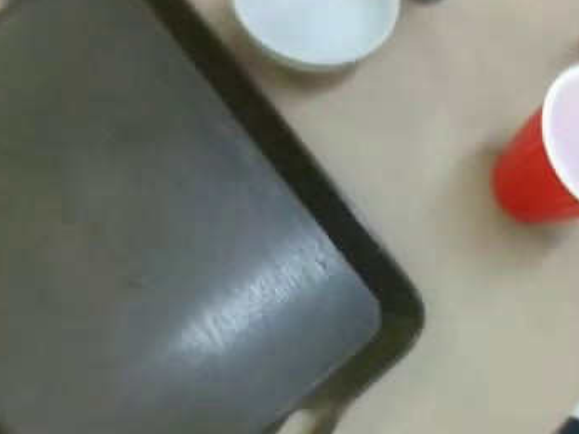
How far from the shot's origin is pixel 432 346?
41.5cm

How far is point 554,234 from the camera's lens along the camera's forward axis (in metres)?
0.44

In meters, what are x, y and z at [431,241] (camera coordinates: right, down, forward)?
(0.102, 0.017, 0.428)

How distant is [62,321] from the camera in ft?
1.19

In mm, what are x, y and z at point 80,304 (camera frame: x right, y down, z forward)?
(-134, 53, 368)

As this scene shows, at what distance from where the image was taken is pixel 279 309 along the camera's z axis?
1.310 feet

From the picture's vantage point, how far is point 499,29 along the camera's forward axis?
463 millimetres

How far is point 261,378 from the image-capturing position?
1.273 ft

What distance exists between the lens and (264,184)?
413 millimetres

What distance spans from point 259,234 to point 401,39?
7.48 inches

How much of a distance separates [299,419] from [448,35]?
31.3 centimetres

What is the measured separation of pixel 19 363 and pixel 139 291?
91 mm

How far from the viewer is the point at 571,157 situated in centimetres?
38.3

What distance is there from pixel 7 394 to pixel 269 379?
17.2 cm

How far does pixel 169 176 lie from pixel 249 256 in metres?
0.07

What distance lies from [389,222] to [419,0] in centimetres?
18.2

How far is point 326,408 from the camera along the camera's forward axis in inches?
15.42

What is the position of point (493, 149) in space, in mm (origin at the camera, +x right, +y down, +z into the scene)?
(155, -54, 444)

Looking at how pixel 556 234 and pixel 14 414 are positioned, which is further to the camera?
pixel 556 234
